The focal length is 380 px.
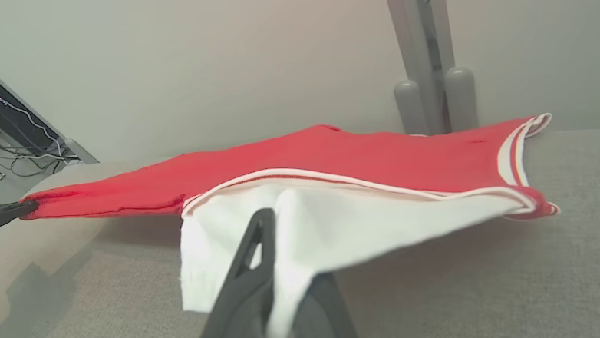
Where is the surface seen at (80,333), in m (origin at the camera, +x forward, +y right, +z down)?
(0.322, -0.192, 0.145)

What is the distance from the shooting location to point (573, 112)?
1.856ft

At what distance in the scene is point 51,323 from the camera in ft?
1.129

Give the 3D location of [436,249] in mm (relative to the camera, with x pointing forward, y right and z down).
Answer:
(270, 93, 55)

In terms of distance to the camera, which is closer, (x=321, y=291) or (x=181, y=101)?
(x=321, y=291)

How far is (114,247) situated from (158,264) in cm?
7.4

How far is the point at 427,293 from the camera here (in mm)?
253

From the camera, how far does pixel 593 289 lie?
0.739 feet

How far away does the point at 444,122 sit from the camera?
632 millimetres

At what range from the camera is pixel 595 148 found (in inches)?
11.59

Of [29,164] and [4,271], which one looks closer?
[4,271]

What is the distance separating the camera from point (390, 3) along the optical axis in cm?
51.0

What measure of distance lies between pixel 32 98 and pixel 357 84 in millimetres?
848

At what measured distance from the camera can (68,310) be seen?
347mm

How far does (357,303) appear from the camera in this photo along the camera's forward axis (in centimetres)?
26.2

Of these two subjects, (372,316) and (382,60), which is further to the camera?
(382,60)

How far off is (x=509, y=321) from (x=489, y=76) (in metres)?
0.425

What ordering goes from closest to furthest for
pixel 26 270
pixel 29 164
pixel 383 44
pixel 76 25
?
pixel 26 270 → pixel 383 44 → pixel 76 25 → pixel 29 164

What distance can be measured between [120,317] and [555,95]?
0.611m

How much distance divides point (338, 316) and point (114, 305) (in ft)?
1.071

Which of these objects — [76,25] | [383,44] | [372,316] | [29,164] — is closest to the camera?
[372,316]

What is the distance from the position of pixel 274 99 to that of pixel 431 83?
0.275 meters

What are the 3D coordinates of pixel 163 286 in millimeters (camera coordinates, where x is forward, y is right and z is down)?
(325, -119, 103)
